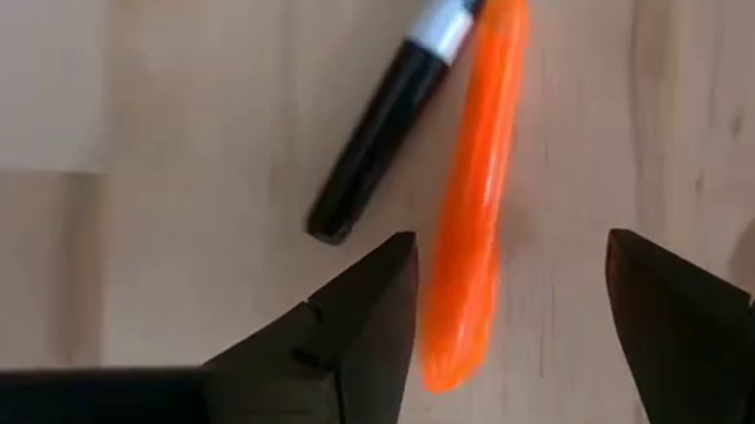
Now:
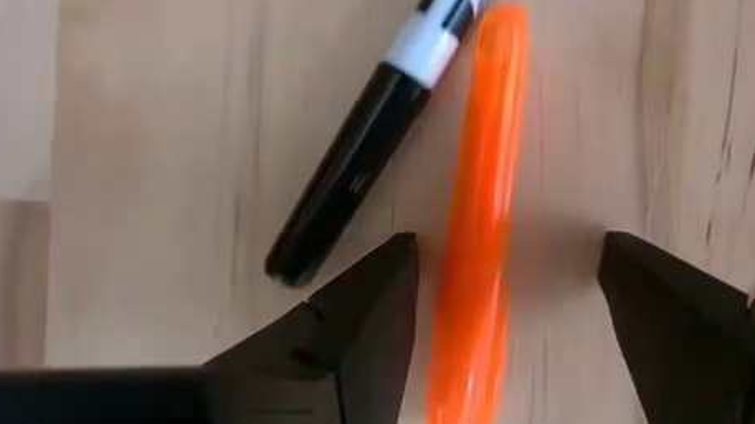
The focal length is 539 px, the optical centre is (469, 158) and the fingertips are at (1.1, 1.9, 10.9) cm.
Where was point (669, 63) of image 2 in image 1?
[660, 35]
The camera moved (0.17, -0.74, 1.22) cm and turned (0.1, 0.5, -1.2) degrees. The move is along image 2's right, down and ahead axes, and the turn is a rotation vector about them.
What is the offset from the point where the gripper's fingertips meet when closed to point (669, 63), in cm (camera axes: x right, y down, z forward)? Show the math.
In image 1: (660, 35)
Lens distortion: small
With the camera's turn undone = (660, 35) rotated by (-0.1, -0.5, 1.2) degrees = (657, 40)
Parallax in y = 40 − 63 = -23 px
Pixels from centre = 40 − 158 = -118 px
Depth = (focal length × move down − pixels from centre × move ahead) ÷ parallax = (539 × (-0.74) − (-118) × 1.22) ÷ (-23) = (-398.86 − (-143.96)) ÷ (-23) = -254.9 ÷ (-23) = 11.1 cm
Right of the camera = (x − centre x) × depth ÷ focal length = (669 − 469) × 11.1 ÷ 539 = 4.1 cm
Down from the camera = (y − centre y) × depth ÷ focal length = (63 − 158) × 11.1 ÷ 539 = -2.0 cm
From the fingertips = (right, down, depth) − fingertips = (4.1, -2.0, 11.1) − (1.1, 1.9, 10.9) = (3.0, -3.9, 0.2) cm
Would closing now pinch that exact spot? no
